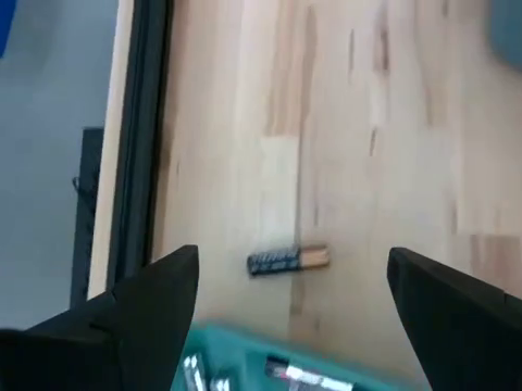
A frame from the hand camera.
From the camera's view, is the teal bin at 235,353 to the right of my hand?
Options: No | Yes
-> No
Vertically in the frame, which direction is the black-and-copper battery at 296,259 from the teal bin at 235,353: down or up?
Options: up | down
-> up
